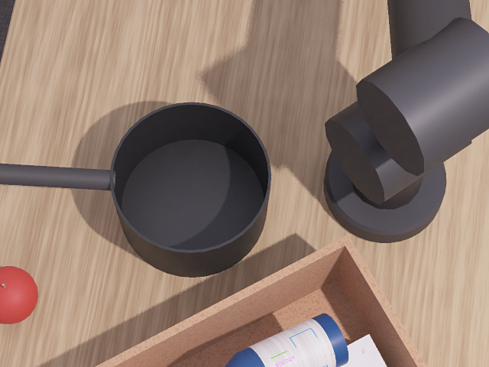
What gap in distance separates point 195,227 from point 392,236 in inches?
8.54

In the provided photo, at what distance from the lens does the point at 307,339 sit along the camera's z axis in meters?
1.374

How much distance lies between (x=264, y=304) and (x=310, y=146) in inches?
8.50

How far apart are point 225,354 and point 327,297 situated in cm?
12.7

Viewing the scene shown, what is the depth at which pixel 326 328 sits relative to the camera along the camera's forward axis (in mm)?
1383

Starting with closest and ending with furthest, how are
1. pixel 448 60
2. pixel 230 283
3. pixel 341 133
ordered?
1. pixel 448 60
2. pixel 341 133
3. pixel 230 283

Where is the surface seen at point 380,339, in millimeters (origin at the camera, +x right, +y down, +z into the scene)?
(143, 163, 1486)

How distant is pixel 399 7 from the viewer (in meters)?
1.320

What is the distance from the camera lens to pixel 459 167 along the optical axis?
5.231 feet

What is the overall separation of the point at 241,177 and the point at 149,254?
0.150 metres

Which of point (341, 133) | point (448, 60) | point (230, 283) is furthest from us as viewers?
point (230, 283)

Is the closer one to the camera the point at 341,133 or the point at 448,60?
the point at 448,60

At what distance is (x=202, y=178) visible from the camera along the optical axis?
1.583m

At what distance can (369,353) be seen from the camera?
1.431 meters

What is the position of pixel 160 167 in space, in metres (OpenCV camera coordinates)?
(-0.095, -0.018, 1.587)

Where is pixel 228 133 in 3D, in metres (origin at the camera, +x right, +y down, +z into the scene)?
(-0.018, -0.055, 1.561)

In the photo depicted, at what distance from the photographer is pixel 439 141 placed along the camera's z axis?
1.243 metres

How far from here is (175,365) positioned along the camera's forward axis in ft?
4.948

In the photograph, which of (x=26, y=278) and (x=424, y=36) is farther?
(x=26, y=278)

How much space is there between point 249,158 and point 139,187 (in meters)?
0.127

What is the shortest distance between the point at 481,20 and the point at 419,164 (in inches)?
17.78

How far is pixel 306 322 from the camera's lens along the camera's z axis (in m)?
1.395

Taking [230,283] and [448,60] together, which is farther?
[230,283]
